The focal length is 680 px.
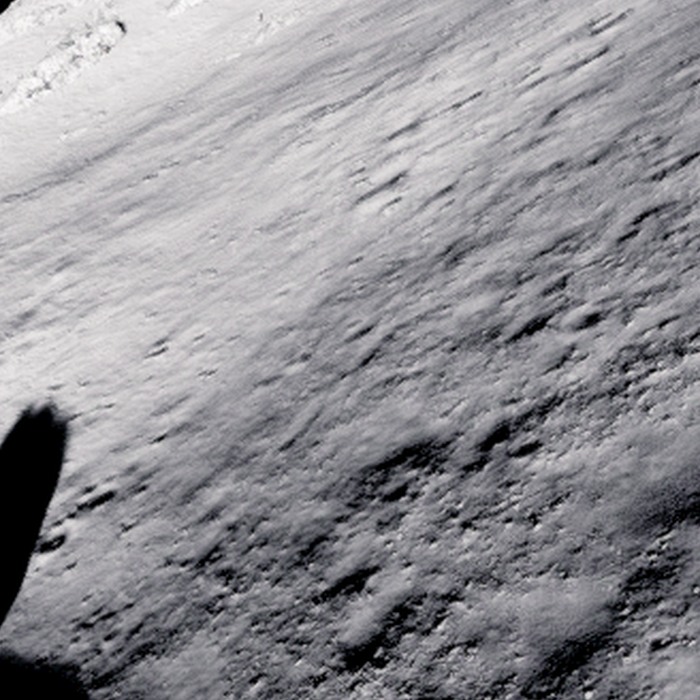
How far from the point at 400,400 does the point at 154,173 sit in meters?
25.7

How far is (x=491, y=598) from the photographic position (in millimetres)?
6438

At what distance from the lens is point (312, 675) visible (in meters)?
7.13

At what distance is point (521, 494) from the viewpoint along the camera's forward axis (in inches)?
284

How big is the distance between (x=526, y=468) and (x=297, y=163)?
18.4 meters

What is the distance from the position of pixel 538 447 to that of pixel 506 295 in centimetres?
353

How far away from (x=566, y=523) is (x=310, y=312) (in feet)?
31.0

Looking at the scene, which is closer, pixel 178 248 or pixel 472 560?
pixel 472 560

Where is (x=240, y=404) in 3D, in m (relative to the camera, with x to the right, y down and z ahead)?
(-2.21, 1.11, 13.91)

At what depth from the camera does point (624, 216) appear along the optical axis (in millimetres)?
10044

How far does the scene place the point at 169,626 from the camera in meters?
9.56

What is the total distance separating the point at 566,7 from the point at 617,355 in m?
15.8

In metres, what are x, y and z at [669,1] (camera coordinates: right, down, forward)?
(7.34, -8.00, 15.46)

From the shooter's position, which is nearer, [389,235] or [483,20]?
[389,235]

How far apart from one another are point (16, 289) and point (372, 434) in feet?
77.0

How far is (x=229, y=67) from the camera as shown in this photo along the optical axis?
46.8 meters

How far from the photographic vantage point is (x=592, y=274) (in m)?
9.47

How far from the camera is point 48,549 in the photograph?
1405 cm

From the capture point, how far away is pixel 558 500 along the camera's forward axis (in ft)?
22.4

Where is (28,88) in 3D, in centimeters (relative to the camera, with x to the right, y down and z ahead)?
(-2555, -2086, 5498)

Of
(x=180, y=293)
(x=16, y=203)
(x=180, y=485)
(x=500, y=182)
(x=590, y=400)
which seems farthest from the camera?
(x=16, y=203)

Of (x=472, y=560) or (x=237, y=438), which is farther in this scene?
(x=237, y=438)

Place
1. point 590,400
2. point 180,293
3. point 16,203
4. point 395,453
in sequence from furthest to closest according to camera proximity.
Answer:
point 16,203 → point 180,293 → point 395,453 → point 590,400
